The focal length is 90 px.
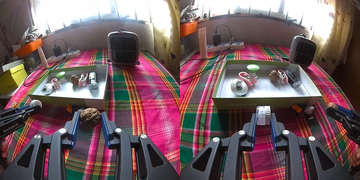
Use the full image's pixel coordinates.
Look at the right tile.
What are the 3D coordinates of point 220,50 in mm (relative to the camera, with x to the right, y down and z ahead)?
(-253, -208, 357)

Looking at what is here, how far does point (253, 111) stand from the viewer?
0.162 m

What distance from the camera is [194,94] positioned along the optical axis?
151mm

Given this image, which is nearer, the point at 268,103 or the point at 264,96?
the point at 268,103

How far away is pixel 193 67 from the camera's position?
0.222 metres

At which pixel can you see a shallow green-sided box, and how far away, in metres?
[263, 103], 0.153 metres

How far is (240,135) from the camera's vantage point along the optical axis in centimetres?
6.9

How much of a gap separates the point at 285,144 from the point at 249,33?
0.620 m

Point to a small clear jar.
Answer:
(263, 115)

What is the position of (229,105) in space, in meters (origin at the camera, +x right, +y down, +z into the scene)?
(-0.072, 0.027, 0.140)

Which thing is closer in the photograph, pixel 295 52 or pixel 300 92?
pixel 300 92

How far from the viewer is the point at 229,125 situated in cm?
13.1

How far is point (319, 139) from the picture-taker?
141mm

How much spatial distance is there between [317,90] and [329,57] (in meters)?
0.726

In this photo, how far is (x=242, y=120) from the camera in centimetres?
14.3

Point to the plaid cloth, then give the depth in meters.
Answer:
(194, 110), 0.125 meters

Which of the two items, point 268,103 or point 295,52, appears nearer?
point 268,103

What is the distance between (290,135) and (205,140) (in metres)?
0.139

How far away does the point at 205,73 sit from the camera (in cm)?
21.1

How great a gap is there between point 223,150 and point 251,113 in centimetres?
10.3
